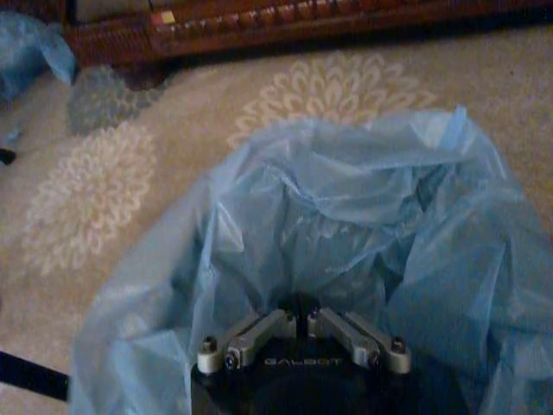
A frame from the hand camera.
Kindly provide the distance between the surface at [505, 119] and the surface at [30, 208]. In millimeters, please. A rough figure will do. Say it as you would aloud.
One thousand eighteen millimetres.
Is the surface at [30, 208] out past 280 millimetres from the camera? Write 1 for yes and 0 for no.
1
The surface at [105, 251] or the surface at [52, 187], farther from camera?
The surface at [52, 187].
